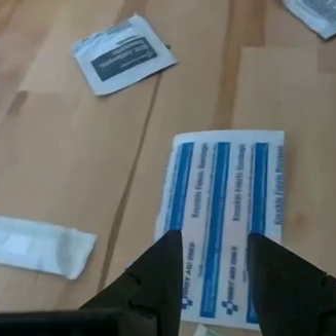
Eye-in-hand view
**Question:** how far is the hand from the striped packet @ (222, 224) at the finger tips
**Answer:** ~3.6 cm

